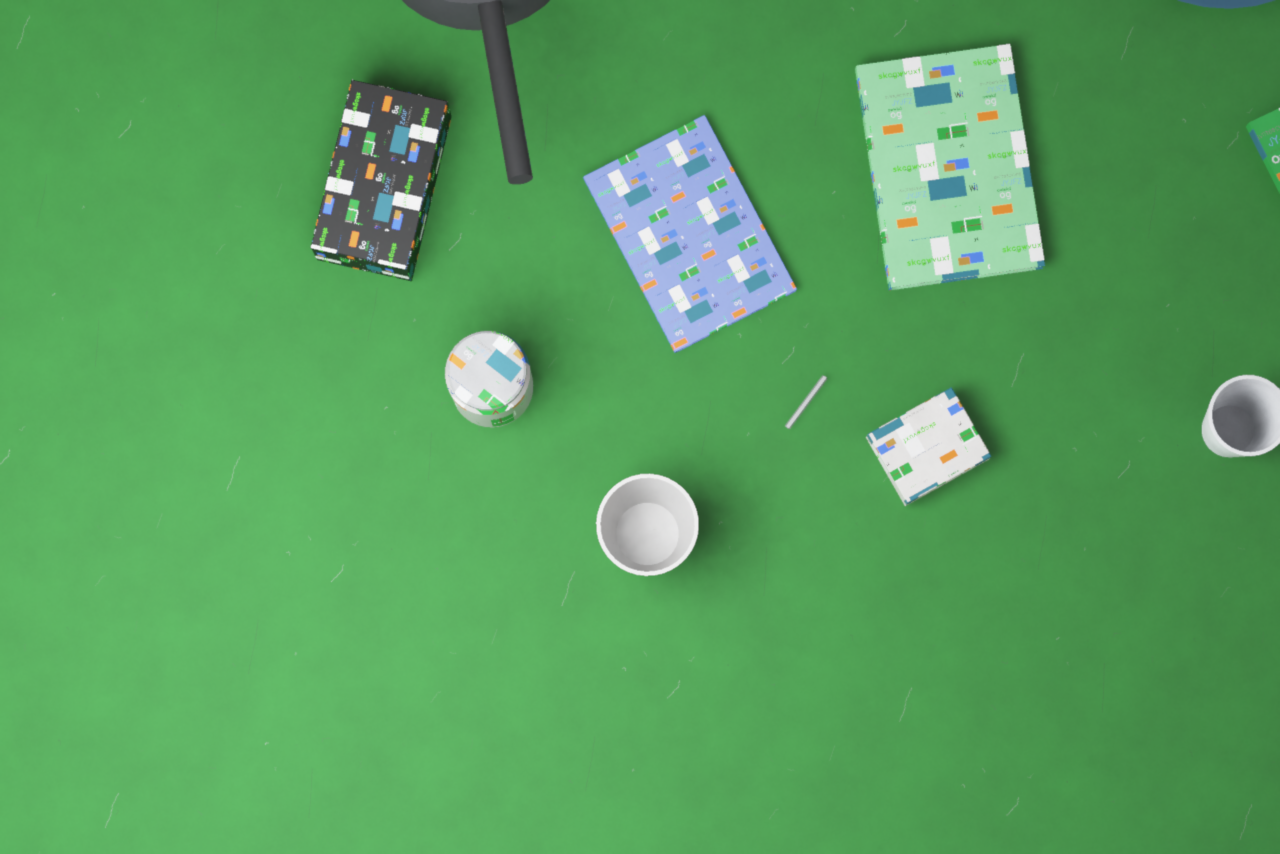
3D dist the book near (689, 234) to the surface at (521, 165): 0.20 m
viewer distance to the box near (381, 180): 3.15 m
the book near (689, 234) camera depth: 3.21 m
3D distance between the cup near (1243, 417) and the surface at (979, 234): 0.29 m
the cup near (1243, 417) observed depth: 3.19 m
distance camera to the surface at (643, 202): 3.21 m
